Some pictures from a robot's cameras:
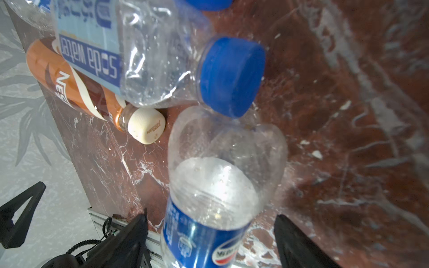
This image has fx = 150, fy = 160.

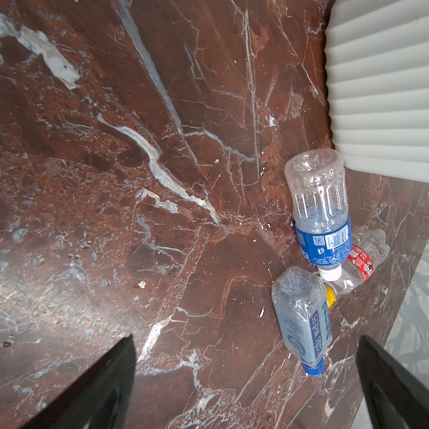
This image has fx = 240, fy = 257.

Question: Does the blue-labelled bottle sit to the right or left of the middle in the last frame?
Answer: right

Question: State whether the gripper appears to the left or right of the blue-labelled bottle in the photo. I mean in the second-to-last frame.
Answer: right

